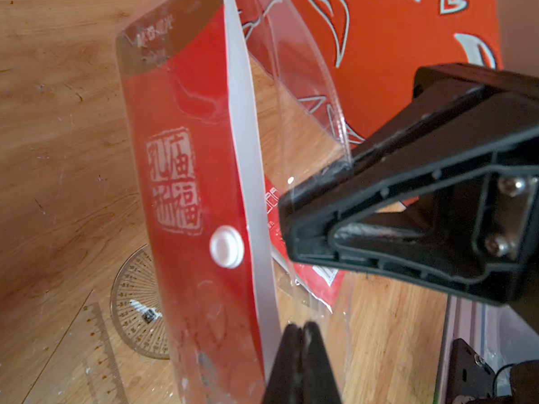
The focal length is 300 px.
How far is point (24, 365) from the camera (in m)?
0.203
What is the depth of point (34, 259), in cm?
23.6
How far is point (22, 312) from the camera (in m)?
0.216
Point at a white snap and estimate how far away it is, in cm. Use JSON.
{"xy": [228, 244], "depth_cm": 9.9}
